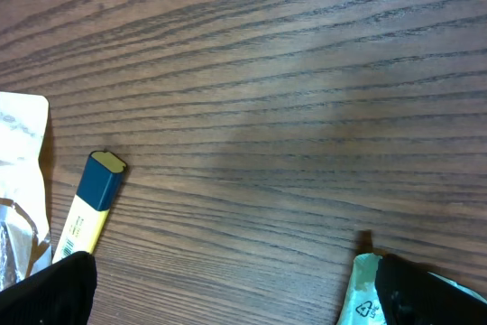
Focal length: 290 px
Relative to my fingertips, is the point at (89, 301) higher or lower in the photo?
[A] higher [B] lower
B
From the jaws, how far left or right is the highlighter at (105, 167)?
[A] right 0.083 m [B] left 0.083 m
B
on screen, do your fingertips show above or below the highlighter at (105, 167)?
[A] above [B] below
B
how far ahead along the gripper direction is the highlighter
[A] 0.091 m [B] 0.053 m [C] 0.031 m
A
